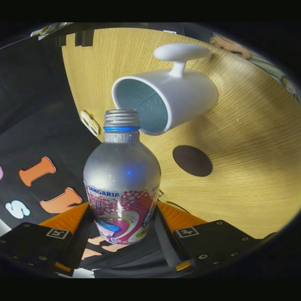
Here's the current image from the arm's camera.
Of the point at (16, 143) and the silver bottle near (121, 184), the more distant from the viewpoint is the point at (16, 143).
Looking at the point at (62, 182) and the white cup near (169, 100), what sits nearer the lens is the white cup near (169, 100).
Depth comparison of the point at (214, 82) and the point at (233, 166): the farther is the point at (233, 166).
